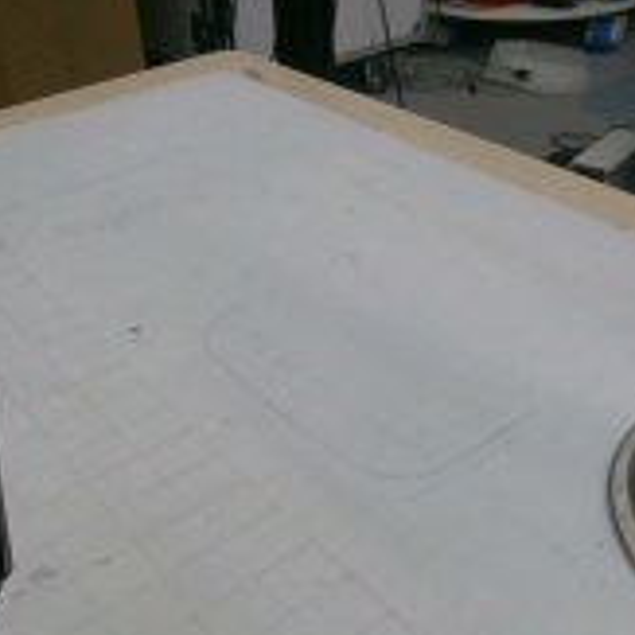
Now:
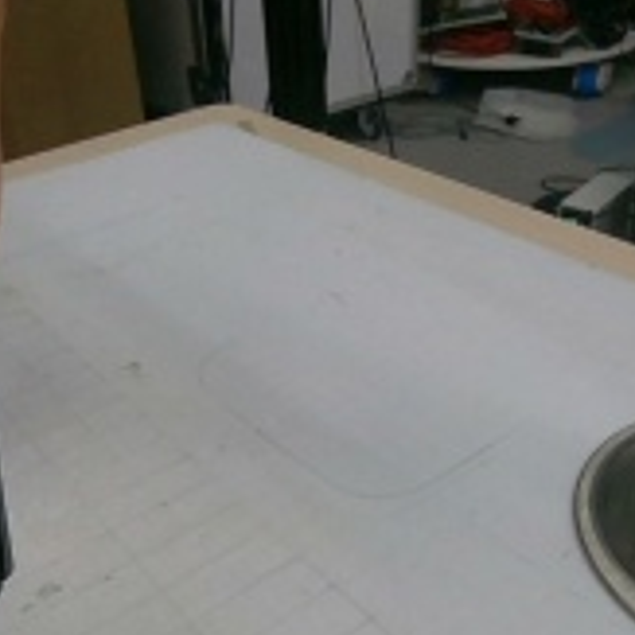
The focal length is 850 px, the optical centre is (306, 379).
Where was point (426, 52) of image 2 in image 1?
[436, 2]
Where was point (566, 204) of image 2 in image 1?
[578, 161]
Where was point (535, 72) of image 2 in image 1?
[548, 23]
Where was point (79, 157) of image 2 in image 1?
[78, 105]
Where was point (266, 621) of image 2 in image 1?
[278, 613]
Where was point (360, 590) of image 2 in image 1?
[378, 580]
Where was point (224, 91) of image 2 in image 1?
[228, 39]
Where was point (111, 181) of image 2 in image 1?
[111, 130]
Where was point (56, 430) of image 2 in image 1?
[52, 398]
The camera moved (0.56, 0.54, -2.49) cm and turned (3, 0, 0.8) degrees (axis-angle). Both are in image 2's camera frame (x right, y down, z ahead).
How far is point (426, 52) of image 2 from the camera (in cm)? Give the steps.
Match in image 1: (436, 2)
Lens distortion: small
Without the rotation = (436, 2) rotated by (-3, 0, -0.8) degrees = (428, 52)
Parallax in x = 428 - 426 = 2 px, too small to triangulate
Depth by eye ~ 292.0 cm
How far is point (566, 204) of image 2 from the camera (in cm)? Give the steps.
Match in image 1: (578, 161)
Lens distortion: small
Without the rotation = (578, 161) rotated by (-3, 0, -0.8) degrees = (572, 204)
Parallax in x = 572 - 566 = 6 px, too small to triangulate
Depth by eye ~ 184.4 cm
